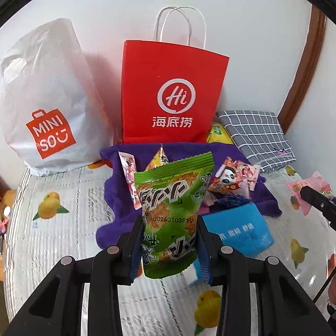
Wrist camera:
The green snack packet at (172,214) and the fruit-print bed cover at (50,233): distance? [mm]
255 mm
the camera and the fruit-print bed cover at (50,233) more than 100 mm apart? Answer yes or no.
yes
Can you tell me which is farther away, the surface at (36,182) or the green snack packet at (172,214)?
the surface at (36,182)
How far are the surface at (119,144) and the surface at (36,182) from each other? [mm]
229 mm
